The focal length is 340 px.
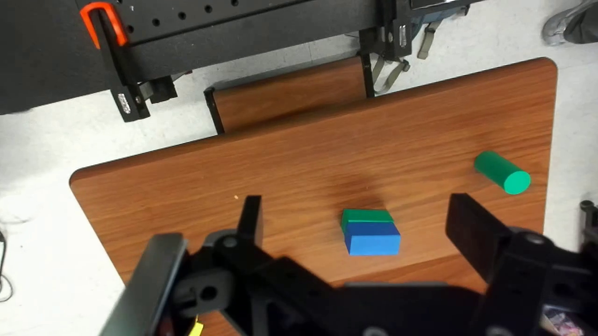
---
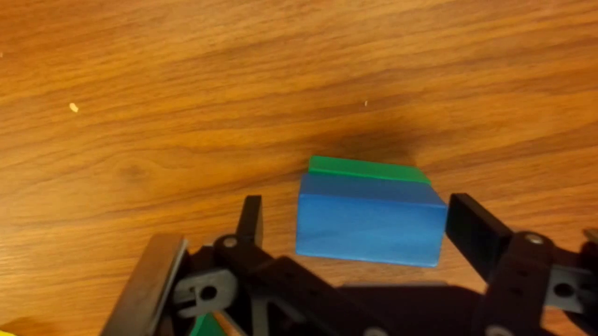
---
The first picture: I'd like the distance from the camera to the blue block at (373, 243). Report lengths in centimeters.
approx. 42.3 cm

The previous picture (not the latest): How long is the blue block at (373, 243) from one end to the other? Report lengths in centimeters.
approx. 6.7 cm

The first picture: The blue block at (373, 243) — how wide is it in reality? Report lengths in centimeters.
approx. 4.0 cm

